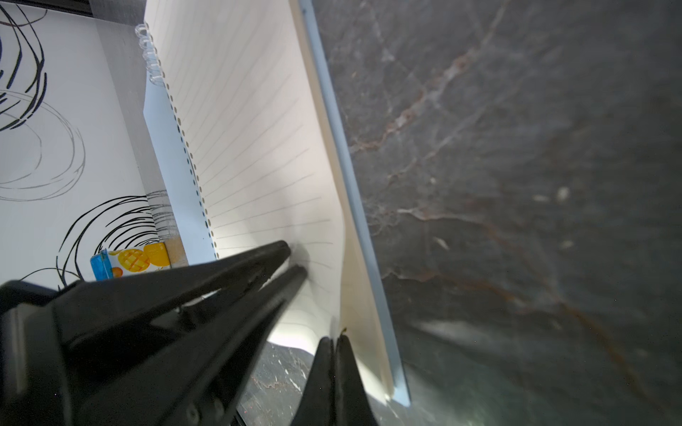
measured depth of pixel 527,236 (inches): 2
pixel 75,302 depth estimate (inches): 3
pixel 314,389 distance from lens (inches): 3
